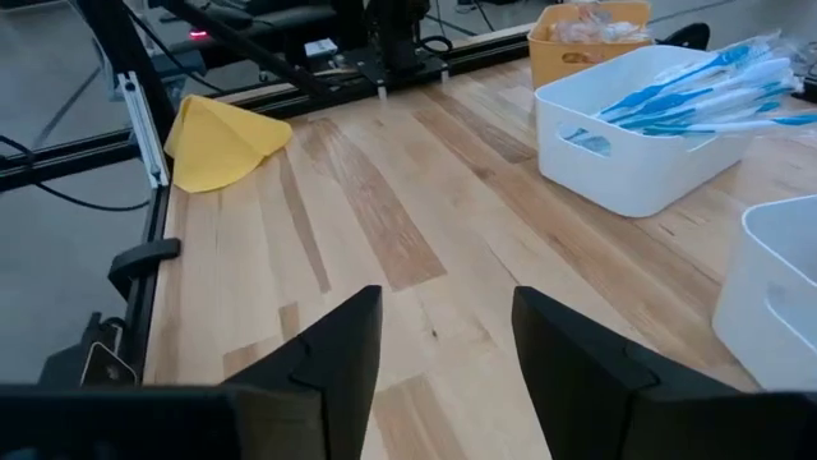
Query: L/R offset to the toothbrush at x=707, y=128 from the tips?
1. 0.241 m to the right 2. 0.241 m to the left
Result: 1.
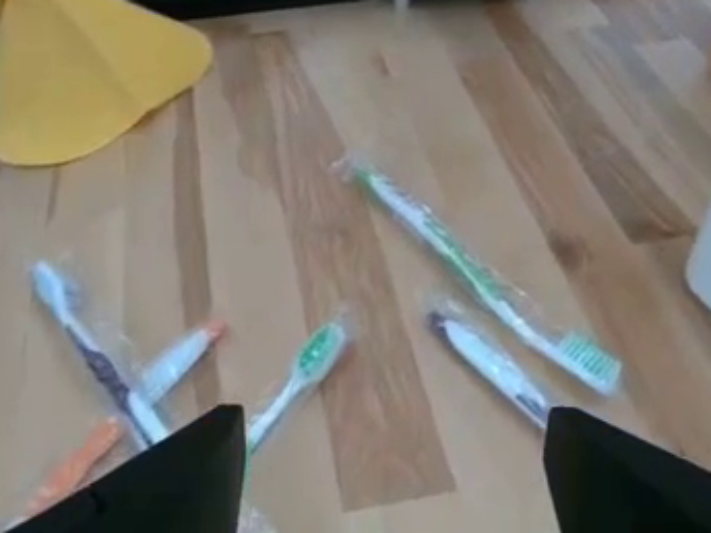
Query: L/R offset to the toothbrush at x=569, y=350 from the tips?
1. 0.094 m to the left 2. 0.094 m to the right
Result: 2.
